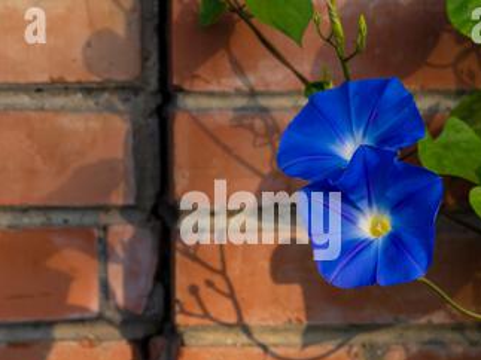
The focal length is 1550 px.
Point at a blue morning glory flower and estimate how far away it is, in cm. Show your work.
Location: (349, 127)
Endpoints: (277, 156), (413, 100)
Size in the image = √((413 - 277)² + (156 - 100)²) = 147 px
Physical size ≈ 8.2 cm
Distance = focal length · physical size / size in the image = 1550 · 8.2 / 147 = 86.5 cm
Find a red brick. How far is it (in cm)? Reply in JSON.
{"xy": [328, 304], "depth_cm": 96.6}
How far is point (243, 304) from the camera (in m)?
0.96
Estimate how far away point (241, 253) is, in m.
0.96
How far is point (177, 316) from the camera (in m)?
0.96
